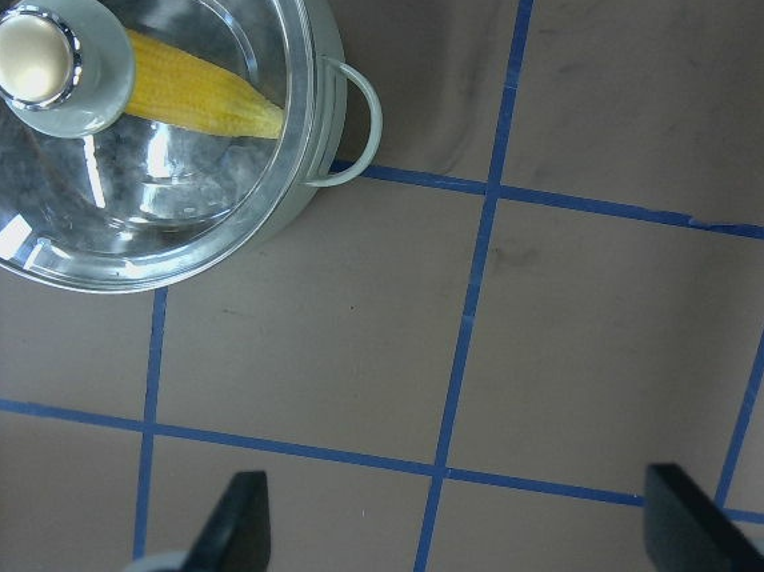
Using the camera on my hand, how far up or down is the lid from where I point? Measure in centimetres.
5.6 cm up

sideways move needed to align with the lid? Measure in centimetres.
22.0 cm to the left

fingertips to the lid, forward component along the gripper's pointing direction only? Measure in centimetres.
22.7 cm

